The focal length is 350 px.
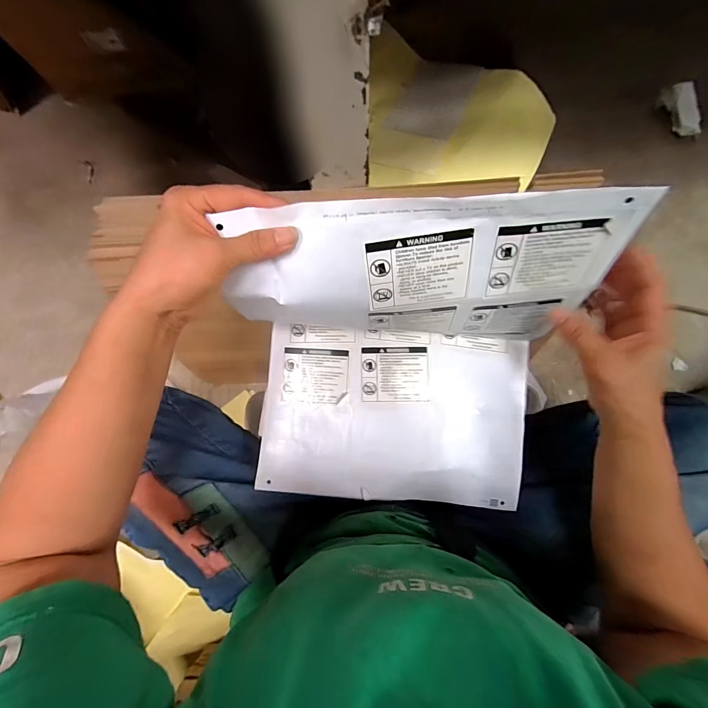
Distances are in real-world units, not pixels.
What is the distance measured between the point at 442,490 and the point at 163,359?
1.074 feet

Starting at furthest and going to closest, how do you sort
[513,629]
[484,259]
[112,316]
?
[484,259] > [112,316] > [513,629]

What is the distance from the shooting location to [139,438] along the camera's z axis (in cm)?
26.6

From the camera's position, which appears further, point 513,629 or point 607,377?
point 607,377

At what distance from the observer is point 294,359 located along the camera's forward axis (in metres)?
0.436

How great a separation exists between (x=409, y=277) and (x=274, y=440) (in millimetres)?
265

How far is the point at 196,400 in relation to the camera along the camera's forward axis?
1.529 ft

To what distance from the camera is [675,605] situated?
0.924 ft

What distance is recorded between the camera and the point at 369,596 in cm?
22.8

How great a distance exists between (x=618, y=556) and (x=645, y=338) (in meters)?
0.192

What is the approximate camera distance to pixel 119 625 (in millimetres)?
211

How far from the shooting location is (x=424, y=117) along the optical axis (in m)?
0.605

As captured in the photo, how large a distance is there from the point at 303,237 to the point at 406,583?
253 millimetres

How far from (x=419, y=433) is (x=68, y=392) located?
0.332m

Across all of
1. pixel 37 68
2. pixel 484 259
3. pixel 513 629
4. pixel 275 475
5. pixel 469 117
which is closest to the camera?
pixel 513 629

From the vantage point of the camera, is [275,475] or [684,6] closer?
[275,475]

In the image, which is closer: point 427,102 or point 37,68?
point 427,102

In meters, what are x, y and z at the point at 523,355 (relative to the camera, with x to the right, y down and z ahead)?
(0.206, 0.002, 0.430)

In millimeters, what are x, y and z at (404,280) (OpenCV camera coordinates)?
(41, -59, 284)

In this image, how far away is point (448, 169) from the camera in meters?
0.581

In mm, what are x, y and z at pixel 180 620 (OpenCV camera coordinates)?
(-330, 506, 673)

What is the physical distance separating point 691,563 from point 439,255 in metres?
0.321

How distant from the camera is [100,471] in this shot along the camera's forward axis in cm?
24.7
